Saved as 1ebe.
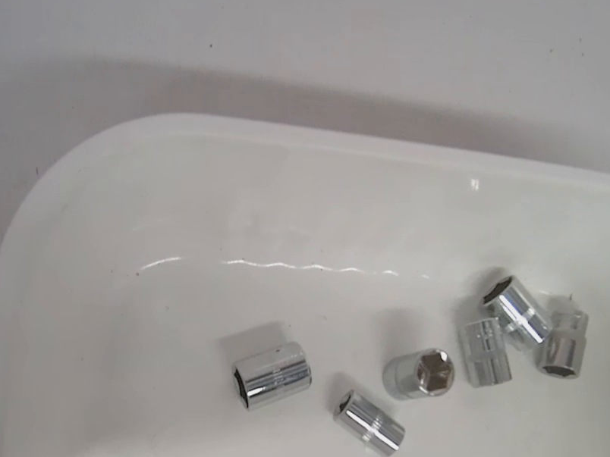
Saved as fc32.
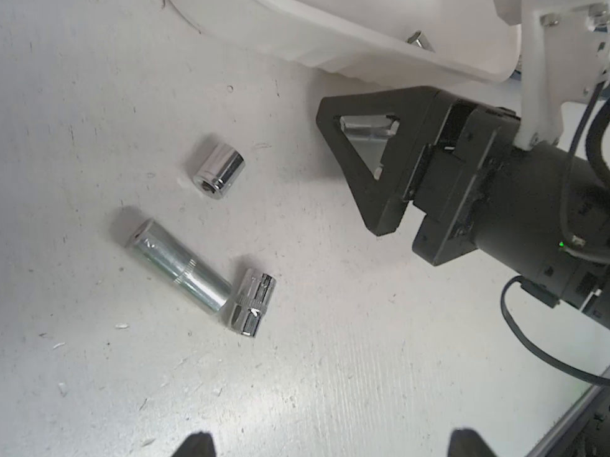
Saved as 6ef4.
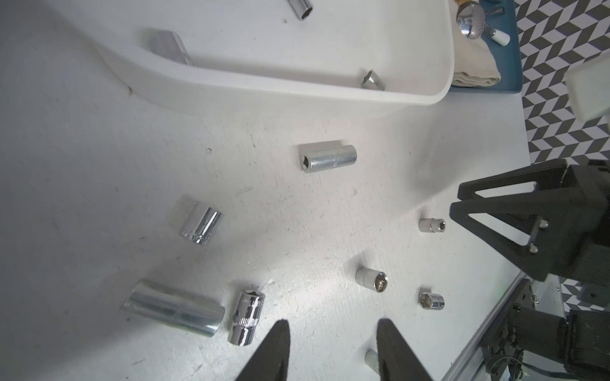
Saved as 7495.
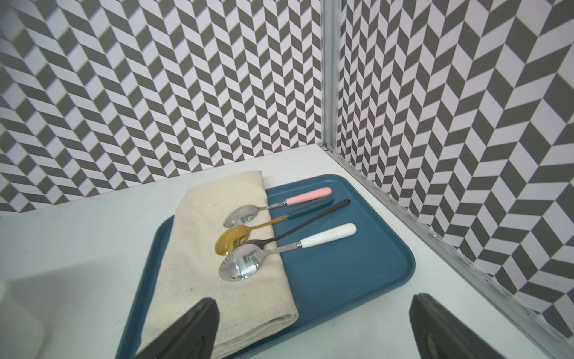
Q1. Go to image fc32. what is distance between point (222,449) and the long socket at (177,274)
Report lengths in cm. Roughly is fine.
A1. 9 cm

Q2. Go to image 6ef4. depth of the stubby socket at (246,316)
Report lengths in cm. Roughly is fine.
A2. 13 cm

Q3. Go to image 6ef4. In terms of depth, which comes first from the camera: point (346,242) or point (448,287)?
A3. Point (346,242)

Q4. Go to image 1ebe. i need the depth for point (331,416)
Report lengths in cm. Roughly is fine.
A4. 20 cm

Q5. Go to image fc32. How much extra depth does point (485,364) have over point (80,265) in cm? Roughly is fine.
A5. 18 cm

